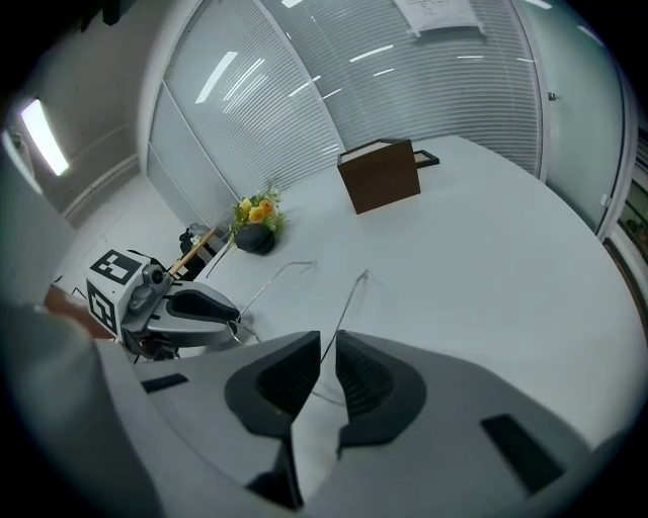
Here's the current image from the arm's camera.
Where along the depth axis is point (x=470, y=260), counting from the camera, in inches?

Around 4.9 in.

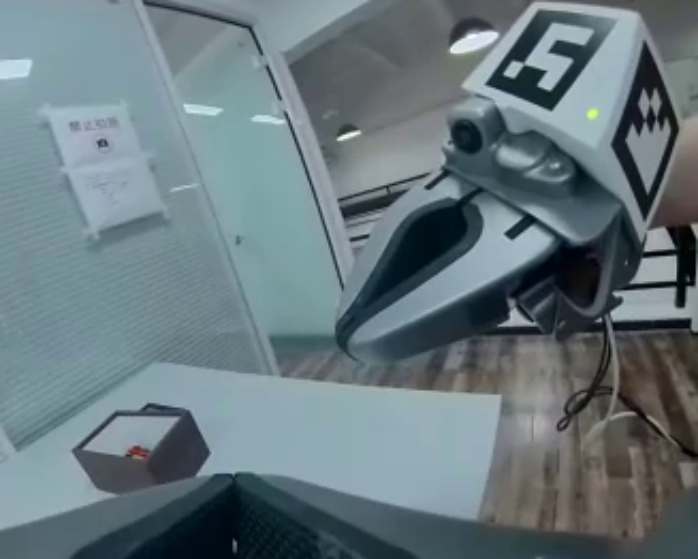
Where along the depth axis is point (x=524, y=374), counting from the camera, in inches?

Around 78.3 in.

